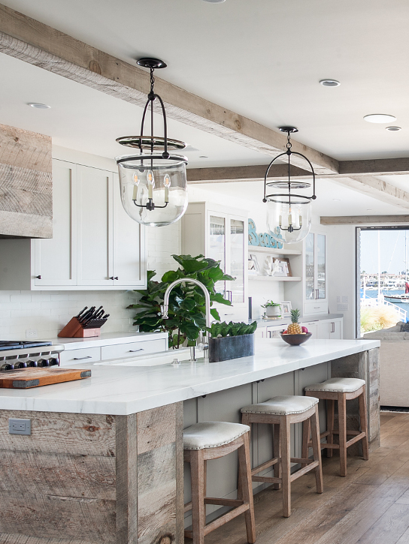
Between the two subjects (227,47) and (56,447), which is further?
(227,47)

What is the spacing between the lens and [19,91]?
13.0 feet

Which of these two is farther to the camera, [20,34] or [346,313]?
[346,313]

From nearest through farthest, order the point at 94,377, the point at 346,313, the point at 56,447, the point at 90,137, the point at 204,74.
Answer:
the point at 56,447 → the point at 94,377 → the point at 204,74 → the point at 90,137 → the point at 346,313

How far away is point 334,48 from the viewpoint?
3.26 meters

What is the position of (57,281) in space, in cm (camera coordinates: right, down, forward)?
(-119, 7, 543)

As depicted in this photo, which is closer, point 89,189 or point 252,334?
point 252,334

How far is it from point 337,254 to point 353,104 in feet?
24.6

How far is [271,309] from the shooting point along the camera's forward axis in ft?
29.5

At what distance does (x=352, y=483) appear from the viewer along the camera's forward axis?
14.4 ft

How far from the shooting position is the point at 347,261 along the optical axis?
11520 mm

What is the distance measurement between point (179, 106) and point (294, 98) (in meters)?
0.75

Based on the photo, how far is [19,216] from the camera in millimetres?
4858

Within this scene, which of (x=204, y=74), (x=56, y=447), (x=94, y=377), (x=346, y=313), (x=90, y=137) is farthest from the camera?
(x=346, y=313)

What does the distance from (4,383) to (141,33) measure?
5.46ft

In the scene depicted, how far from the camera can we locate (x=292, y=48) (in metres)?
3.26

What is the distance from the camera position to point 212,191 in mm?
7949

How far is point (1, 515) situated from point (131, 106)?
2.68 m

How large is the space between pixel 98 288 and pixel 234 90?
2.51 meters

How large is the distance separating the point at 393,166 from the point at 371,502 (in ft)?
10.5

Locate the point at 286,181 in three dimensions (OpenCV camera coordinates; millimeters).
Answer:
(562, -615, 4622)

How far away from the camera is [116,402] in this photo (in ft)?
7.94

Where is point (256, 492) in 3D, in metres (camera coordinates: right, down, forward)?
(0.33, 1.39, 4.20)
